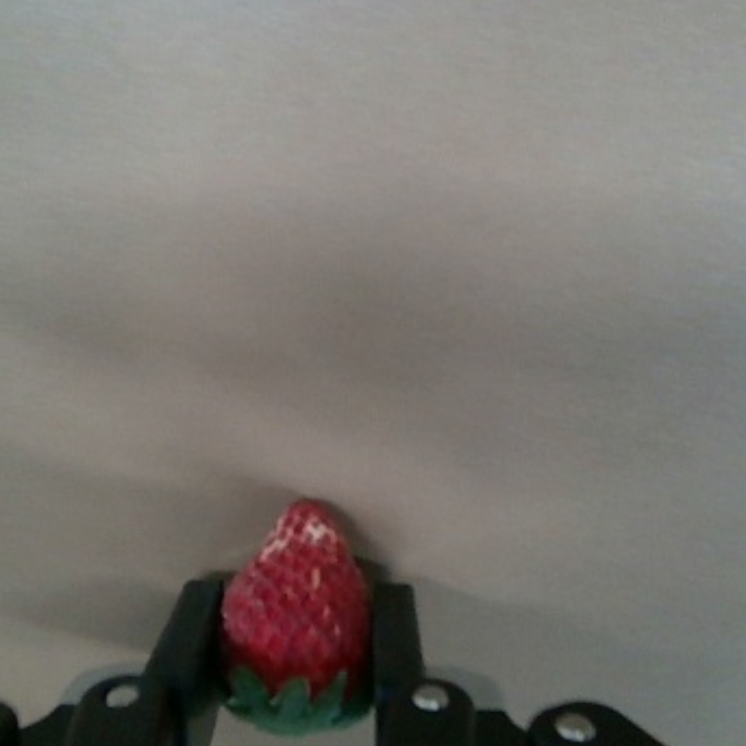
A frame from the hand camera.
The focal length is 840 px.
Question: width of the strawberry at [296, 612]?
Answer: 0.025 m

Question: Before I go further, how long is the strawberry at [296, 612]?
Answer: 0.039 m

Question: Estimate the distance between the camera and the strawberry at [296, 612].
Answer: 0.141 m

